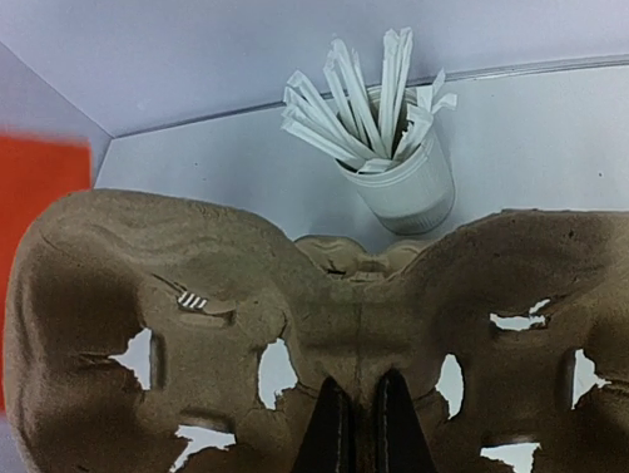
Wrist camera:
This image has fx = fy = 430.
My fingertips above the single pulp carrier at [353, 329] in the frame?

no

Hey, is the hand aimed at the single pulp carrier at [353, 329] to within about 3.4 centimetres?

yes

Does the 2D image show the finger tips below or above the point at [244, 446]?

above

